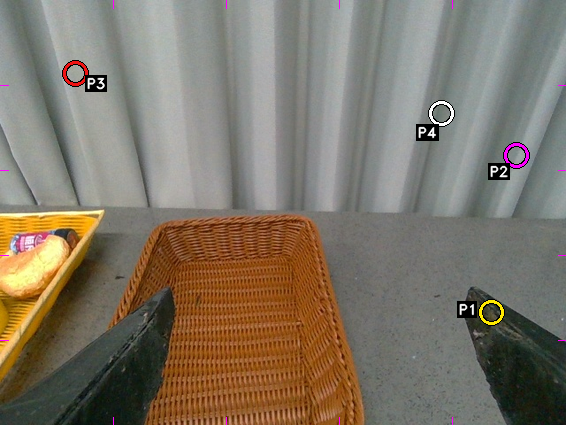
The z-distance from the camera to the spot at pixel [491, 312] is 8.7 centimetres.
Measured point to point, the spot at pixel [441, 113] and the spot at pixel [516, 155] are 15.4 centimetres apart.
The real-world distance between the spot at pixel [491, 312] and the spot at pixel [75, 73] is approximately 65.0 centimetres.
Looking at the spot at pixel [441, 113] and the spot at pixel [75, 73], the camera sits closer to the spot at pixel [75, 73].
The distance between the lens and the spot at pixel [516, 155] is 63.1 centimetres.
